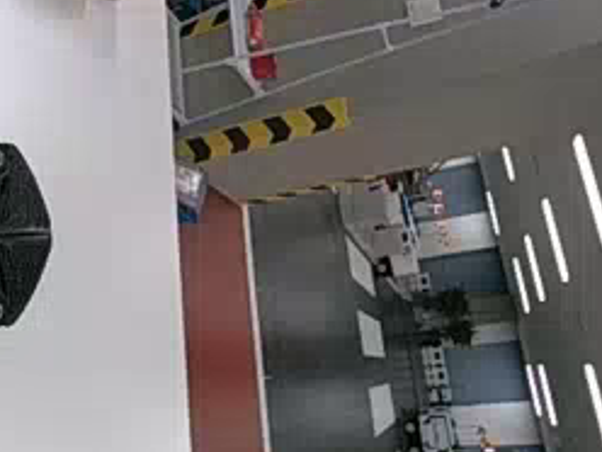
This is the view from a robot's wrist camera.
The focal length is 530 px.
What distance separates pixel [389, 103] from the camera? Round it.
About 7 ft
Find the distance between pixel [316, 356] and pixel [588, 236]. Round it.
About 13 ft
Measure the straight-line distance from pixel [125, 190] to pixel [389, 234]. Round it.
About 28 ft
Give me the depth of pixel [583, 115]. Round it.
About 8 ft
